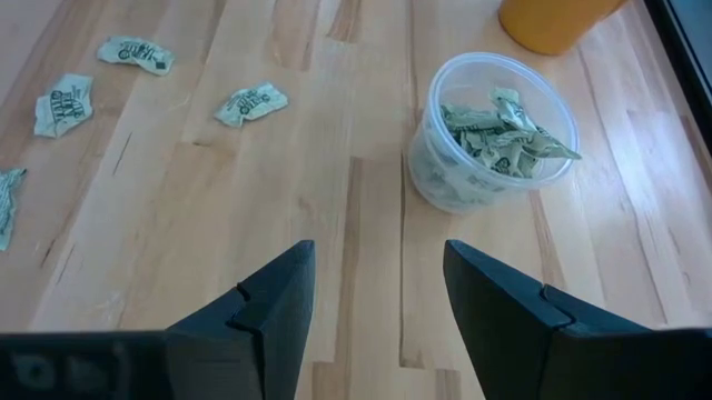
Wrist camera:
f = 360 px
the pale green Stevia sachet at (x=256, y=101) length estimate (inches): 2
nearer the camera, the pale green Stevia sachet at (x=256, y=101) or the translucent cup at (x=456, y=182): translucent cup
sensor-to-green-and-white Stevia sachet at (x=131, y=50) distance (inches): 11
